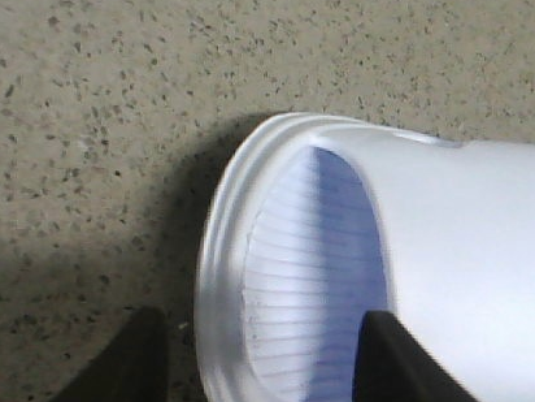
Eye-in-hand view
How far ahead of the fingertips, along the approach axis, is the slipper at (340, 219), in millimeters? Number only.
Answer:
68
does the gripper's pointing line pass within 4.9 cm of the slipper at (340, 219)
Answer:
Yes.
